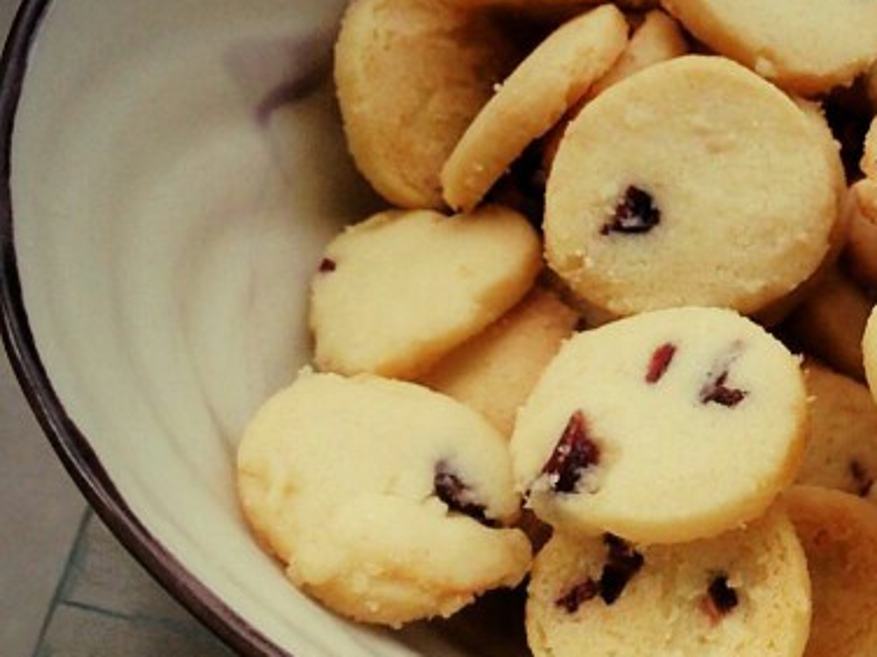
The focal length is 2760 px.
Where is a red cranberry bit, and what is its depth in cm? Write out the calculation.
Pixel: (570, 457)
Edge pixels: (556, 492), (586, 420)
Apparent span = √((586 − 556)² + (492 − 420)²) = 78 px
Actual span ≈ 1.1 cm
Distance = focal length × actual span / apparent span = 2760 × 1.1 / 78 = 38.9 cm
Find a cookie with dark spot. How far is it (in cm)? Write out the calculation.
Pixel: (672, 627)
Edge pixels: (525, 637), (810, 618)
Apparent span = √((810 − 525)² + (637 − 618)²) = 286 px
Actual span ≈ 4.1 cm
Distance = focal length × actual span / apparent span = 2760 × 4.1 / 286 = 39.6 cm
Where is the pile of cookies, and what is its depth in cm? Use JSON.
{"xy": [770, 301], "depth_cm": 42.8}
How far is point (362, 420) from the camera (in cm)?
41.4
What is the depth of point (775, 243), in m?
0.423
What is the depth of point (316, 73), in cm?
45.7
